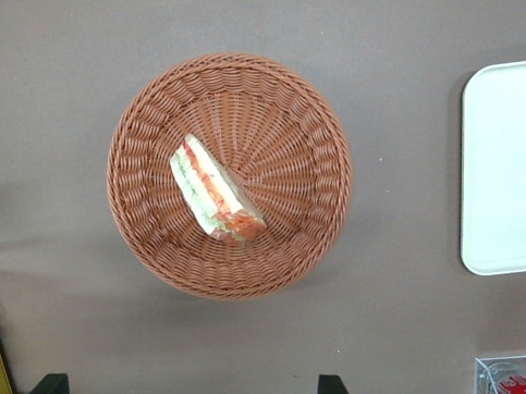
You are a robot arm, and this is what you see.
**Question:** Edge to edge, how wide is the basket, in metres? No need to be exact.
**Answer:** 0.29 m

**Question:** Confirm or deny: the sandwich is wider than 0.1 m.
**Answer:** no

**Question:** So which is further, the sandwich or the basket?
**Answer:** The basket, it's more distant.

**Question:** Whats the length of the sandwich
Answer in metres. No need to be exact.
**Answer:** close to 0.14 m

